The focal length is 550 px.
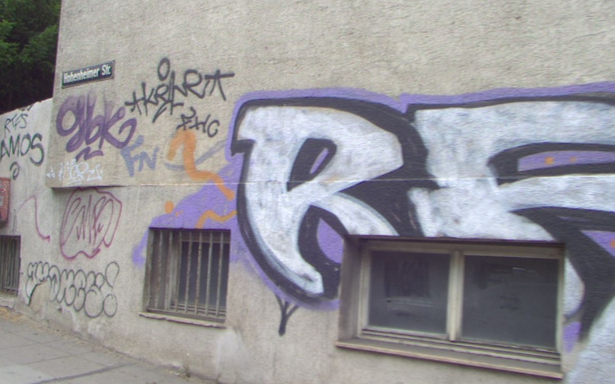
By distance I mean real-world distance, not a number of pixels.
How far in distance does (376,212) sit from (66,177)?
3.49 metres

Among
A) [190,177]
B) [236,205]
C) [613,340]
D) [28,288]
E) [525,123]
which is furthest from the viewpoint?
[28,288]

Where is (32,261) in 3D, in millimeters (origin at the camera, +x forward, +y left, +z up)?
(6110, 3097, -750)

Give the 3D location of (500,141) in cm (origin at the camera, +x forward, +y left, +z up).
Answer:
(364, -125, 31)

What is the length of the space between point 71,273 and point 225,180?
2167 mm

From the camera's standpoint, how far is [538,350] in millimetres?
3596

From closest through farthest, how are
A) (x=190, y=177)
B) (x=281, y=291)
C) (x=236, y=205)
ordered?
(x=281, y=291), (x=236, y=205), (x=190, y=177)

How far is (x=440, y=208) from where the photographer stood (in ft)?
12.2

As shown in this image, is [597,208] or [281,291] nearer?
[597,208]

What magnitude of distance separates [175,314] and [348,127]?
2.42m

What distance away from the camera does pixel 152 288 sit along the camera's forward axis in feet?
16.5

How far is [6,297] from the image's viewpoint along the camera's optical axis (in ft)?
22.1

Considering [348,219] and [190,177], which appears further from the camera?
[190,177]

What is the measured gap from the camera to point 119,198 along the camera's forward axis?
5.32 meters

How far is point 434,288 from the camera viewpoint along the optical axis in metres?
3.97

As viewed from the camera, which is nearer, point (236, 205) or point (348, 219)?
point (348, 219)

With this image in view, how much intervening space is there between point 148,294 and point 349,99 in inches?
98.4

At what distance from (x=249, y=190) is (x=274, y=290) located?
825 mm

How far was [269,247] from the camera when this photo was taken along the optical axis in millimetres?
4371

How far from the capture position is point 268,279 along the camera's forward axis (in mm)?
4288

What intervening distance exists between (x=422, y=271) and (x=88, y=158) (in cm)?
356

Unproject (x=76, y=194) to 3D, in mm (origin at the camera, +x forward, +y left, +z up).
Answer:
(5687, 2390, -32)

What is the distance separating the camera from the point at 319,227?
13.5 ft
